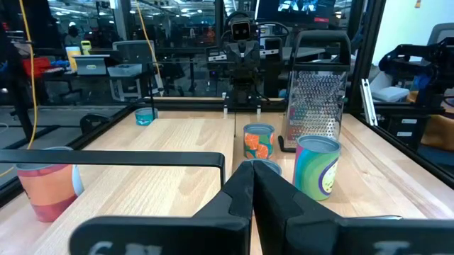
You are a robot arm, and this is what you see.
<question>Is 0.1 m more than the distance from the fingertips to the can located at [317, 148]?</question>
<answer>no</answer>
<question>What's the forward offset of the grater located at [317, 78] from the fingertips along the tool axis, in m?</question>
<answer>0.361 m</answer>
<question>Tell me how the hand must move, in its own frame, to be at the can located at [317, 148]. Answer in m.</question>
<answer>right 0.124 m; down 0.090 m; forward 0.224 m</answer>
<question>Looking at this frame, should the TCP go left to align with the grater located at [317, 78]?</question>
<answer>no</answer>
